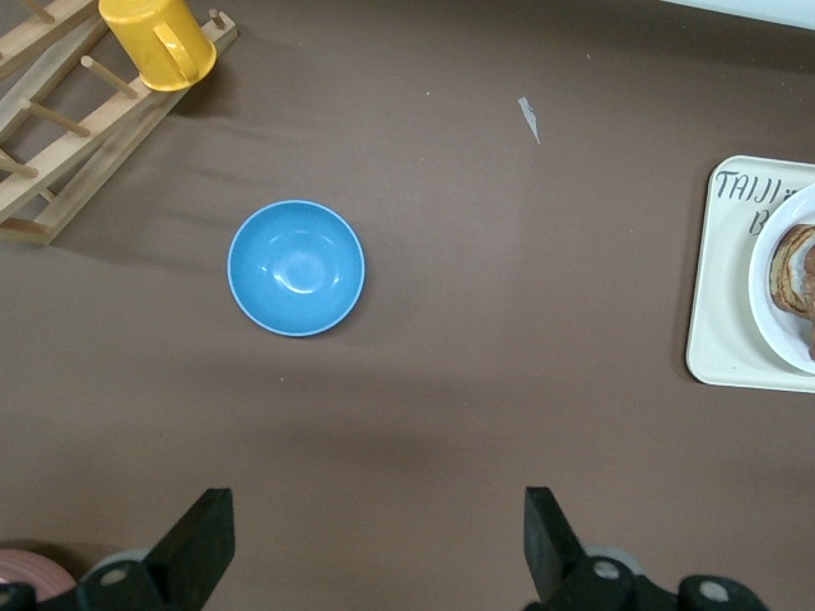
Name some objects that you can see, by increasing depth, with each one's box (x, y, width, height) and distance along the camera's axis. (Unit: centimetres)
yellow mug: [99, 0, 117, 92], 41.3 cm
wooden mug rack: [0, 0, 238, 244], 50.7 cm
blue bowl: [228, 200, 136, 136], 52.7 cm
bread slice: [769, 224, 46, 96], 55.3 cm
white tray: [686, 157, 129, 236], 58.0 cm
white plate: [748, 185, 67, 189], 58.5 cm

